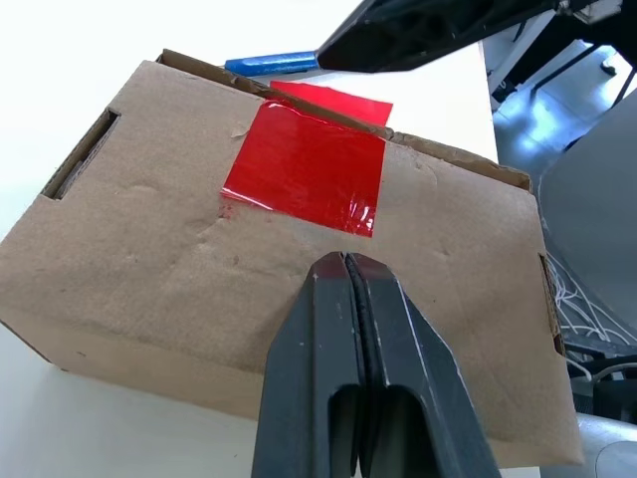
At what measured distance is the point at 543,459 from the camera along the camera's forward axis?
0.10m

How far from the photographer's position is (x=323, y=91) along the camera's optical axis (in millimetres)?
239

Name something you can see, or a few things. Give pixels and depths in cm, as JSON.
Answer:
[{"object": "tape", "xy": [308, 167], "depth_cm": 12.3}]

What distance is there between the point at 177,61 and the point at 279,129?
1.90 inches

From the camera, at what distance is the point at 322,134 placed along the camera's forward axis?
0.13m

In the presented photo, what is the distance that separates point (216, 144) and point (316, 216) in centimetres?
3.7

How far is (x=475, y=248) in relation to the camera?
12.4 cm

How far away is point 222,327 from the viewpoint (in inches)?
3.64

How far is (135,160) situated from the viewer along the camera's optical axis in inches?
4.30

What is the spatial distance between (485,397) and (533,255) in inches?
2.18

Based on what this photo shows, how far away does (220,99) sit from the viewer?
0.13 meters

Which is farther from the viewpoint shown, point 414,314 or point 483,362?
point 483,362

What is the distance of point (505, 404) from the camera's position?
0.10m

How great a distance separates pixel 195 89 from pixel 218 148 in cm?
2.6

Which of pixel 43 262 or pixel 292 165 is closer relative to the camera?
pixel 43 262

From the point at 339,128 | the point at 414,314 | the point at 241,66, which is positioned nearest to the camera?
the point at 414,314

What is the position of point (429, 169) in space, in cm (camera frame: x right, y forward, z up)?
(3.8, 13.5, 2.5)

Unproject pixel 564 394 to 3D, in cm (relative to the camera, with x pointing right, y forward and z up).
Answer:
(6.7, 10.6, -4.2)
